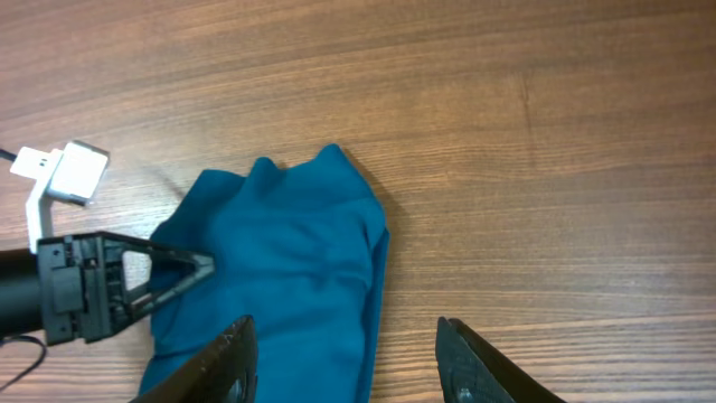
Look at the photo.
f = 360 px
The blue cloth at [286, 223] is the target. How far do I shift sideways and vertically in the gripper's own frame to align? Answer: 6.0 cm to the left, then 7.9 cm down
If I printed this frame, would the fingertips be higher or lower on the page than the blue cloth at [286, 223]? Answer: lower
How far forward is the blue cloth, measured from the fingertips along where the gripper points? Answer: 20.8 cm
